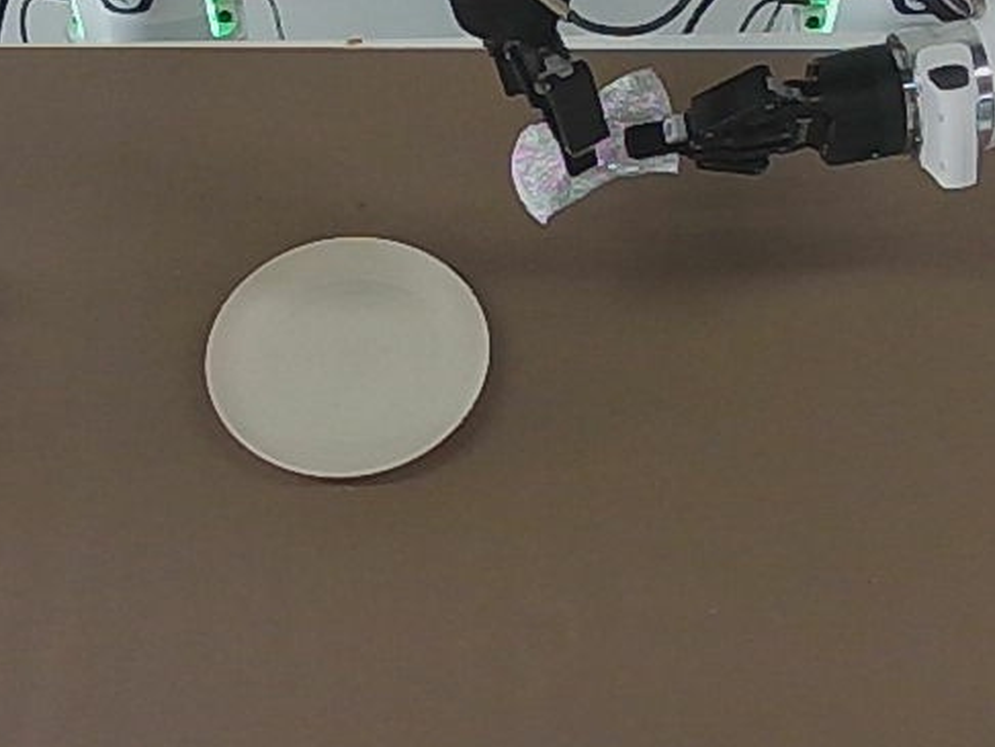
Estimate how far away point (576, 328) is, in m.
1.057
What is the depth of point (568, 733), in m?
0.862
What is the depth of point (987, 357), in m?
1.043
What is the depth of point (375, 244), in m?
1.077
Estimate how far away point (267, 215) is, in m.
1.118
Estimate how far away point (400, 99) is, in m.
1.208
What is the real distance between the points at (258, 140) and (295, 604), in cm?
45.9
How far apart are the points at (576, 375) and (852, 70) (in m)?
0.350
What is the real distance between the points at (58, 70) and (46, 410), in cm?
38.5
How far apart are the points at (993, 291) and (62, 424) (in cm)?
78.0
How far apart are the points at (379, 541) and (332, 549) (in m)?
0.035
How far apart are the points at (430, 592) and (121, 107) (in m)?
0.576
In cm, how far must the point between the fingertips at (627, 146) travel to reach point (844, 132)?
14.1
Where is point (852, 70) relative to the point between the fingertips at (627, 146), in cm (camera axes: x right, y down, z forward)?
14.1, -4.4, -3.7
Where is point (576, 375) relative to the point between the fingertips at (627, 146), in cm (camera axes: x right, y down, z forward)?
-2.7, 16.7, 18.5
